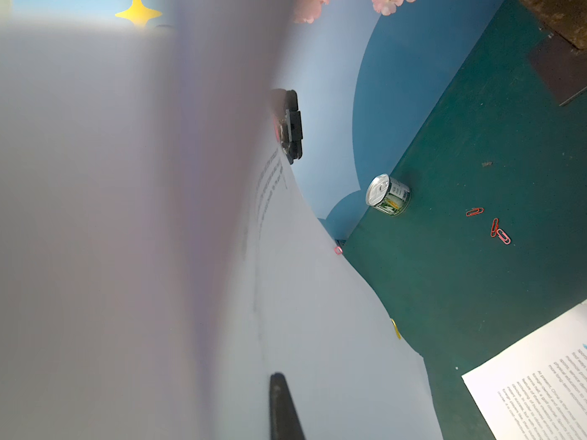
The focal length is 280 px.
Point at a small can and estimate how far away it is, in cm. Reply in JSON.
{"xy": [388, 192], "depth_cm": 61.9}
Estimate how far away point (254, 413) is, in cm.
7.6
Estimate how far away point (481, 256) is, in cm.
43.4
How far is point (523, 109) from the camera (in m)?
0.456
